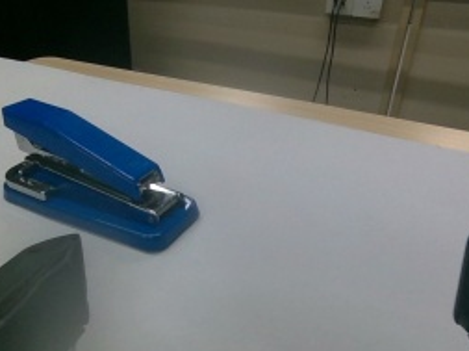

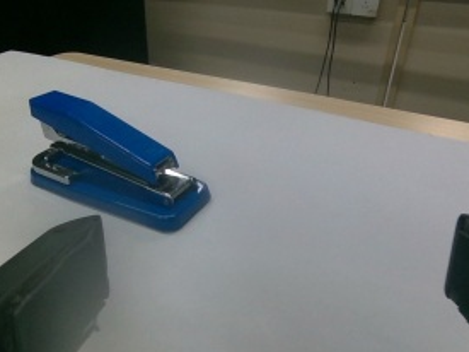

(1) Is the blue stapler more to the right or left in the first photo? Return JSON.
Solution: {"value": "left"}
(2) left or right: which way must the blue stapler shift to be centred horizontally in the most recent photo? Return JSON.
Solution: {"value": "right"}
